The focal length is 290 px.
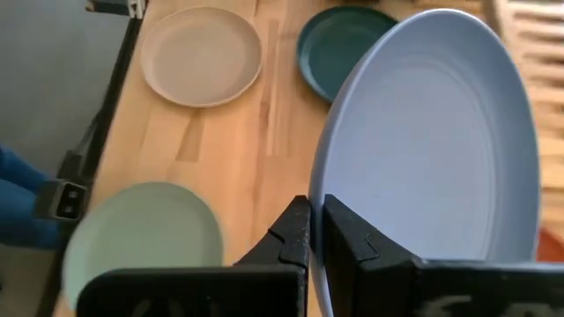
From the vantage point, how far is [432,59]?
14.9 cm

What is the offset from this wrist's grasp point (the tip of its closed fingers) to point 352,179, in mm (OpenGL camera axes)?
(19, 9, -22)

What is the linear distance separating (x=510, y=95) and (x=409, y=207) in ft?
0.330

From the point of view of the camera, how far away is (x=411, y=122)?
0.149 meters

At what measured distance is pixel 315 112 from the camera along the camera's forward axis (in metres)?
0.442

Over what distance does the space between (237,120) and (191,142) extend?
0.074 meters

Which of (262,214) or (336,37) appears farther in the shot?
(336,37)

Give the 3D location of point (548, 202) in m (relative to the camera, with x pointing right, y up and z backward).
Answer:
(0.379, -0.065, -0.410)

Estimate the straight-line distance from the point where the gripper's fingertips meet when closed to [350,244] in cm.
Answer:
4.2

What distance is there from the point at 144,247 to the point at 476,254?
1.174 ft

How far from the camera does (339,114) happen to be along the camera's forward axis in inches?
4.03

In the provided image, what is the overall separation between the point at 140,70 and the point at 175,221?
253 millimetres

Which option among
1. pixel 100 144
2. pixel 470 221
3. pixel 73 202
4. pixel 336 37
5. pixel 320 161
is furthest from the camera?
pixel 336 37

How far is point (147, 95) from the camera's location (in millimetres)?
437

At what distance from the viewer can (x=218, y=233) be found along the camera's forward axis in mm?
364

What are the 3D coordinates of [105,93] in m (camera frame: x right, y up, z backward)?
(-0.281, 0.100, -0.437)

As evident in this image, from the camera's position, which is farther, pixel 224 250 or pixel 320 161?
pixel 224 250

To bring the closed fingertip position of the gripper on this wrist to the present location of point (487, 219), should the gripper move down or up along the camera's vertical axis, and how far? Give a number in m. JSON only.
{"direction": "down", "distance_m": 0.021}

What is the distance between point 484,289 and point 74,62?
2.066ft

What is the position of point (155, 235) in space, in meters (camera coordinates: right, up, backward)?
(-0.171, -0.100, -0.368)

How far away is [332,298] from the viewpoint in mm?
81

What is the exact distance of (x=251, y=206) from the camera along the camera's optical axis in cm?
39.0

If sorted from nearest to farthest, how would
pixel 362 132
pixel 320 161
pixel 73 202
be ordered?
pixel 320 161, pixel 362 132, pixel 73 202

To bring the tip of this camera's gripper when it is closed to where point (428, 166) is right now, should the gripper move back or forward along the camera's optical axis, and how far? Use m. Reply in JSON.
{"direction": "forward", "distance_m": 0.049}

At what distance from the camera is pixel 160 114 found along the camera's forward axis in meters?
0.427

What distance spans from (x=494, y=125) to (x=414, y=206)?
0.274 feet

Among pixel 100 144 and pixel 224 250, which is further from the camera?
pixel 100 144
